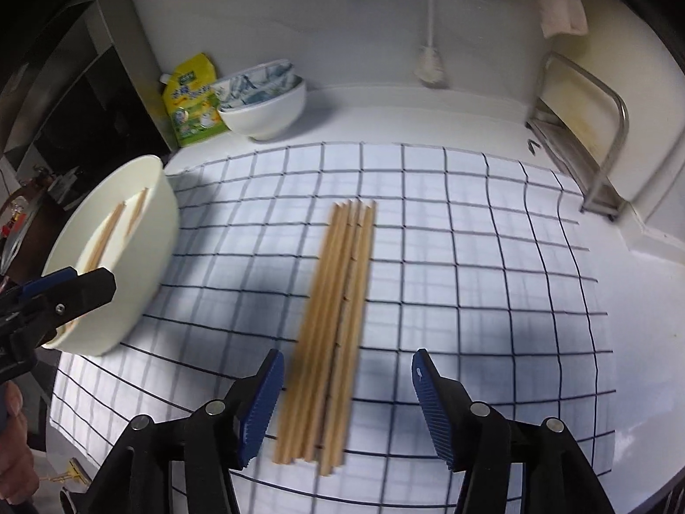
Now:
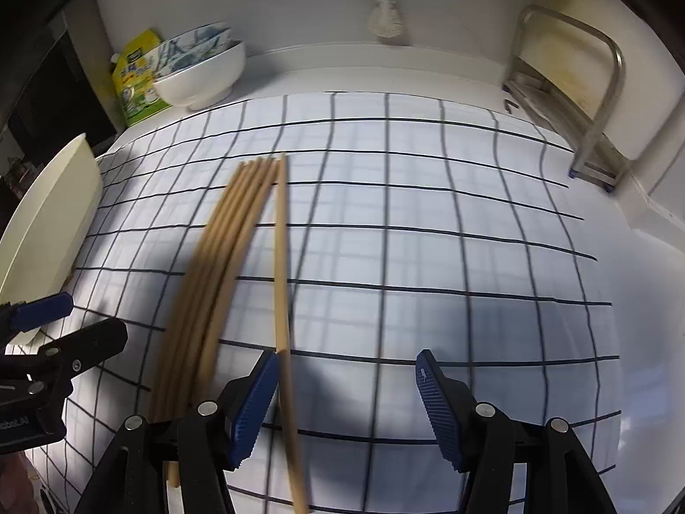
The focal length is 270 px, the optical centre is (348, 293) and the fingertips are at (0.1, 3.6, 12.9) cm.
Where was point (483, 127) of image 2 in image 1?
[516, 180]
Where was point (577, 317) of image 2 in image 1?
[581, 325]
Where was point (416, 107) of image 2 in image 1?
[465, 163]
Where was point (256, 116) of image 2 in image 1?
[334, 160]
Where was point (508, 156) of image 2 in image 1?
[533, 202]
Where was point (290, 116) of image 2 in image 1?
[366, 163]
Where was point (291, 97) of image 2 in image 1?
[365, 146]
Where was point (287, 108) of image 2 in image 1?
[363, 155]
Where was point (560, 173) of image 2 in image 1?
[573, 212]
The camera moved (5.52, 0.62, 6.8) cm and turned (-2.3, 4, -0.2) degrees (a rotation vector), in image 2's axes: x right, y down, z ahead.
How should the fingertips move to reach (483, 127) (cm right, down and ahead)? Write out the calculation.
Same point in image 1: (516, 180)
Lens distortion: too large to triangulate
Depth: about 17.3 cm
Right of the camera: about 11.4 cm
Down from the camera: about -14.0 cm
From the fingertips = (right, down, depth) - fingertips = (11.4, -14.0, 17.3) - (0.1, 3.6, 12.9) = (11.3, -17.6, 4.4) cm
Would the fingertips close on that exact spot? no
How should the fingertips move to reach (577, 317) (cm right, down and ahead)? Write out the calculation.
Same point in image 1: (581, 325)
Lens distortion: too large to triangulate
Depth: about 12.5 cm
Right of the camera: about 14.6 cm
Down from the camera: about 1.5 cm
From the fingertips = (right, down, depth) - fingertips = (14.6, 1.5, 12.5) - (0.1, 3.6, 12.9) = (14.5, -2.1, -0.4) cm
Would the fingertips close on that exact spot? no
